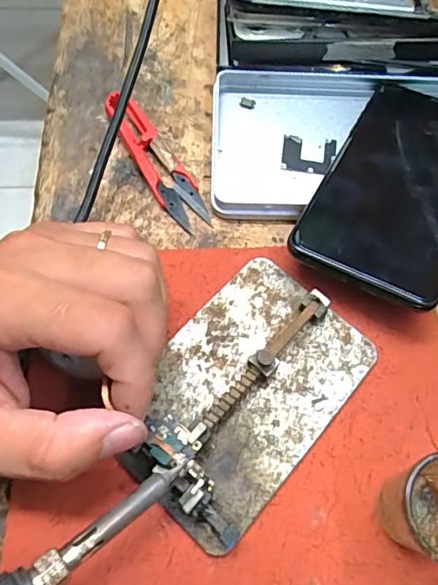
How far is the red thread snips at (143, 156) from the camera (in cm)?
29.1
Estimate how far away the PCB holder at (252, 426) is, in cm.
22.7
